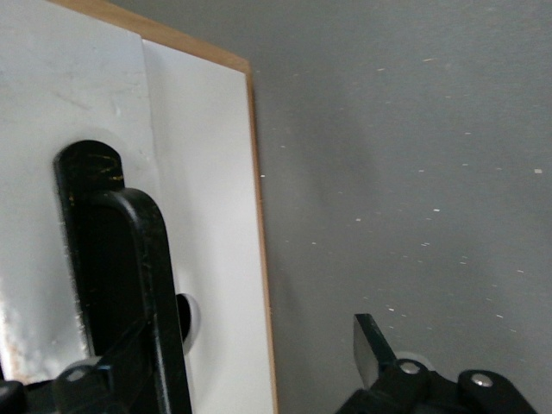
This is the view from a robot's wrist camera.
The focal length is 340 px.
Q: The surface at (492, 217) and the handle located at (121, 260): which of them is farther from the lens?
[a] the handle located at (121, 260)
[b] the surface at (492, 217)
A: b
Q: What's the z-distance of the surface at (376, 341) from the camera?
[a] 65 mm
[b] 124 mm
[c] 236 mm
[d] 450 mm
A: b
Q: Judging from the image, how far is the handle located at (121, 260) from the surface at (492, 217)?
[a] 382 mm
[b] 215 mm
[c] 679 mm
[d] 1206 mm
A: b
Q: Q: distance between the surface at (376, 341) and the surface at (103, 58)?
[a] 168 mm
[b] 350 mm
A: a
Q: what depth is the surface at (197, 45) at
[a] 214 mm
[b] 130 mm
A: a
Q: Looking at this photo, is the surface at (408, 324) or the surface at (189, 253) farther from where the picture was taken?
[a] the surface at (408, 324)
[b] the surface at (189, 253)
A: a
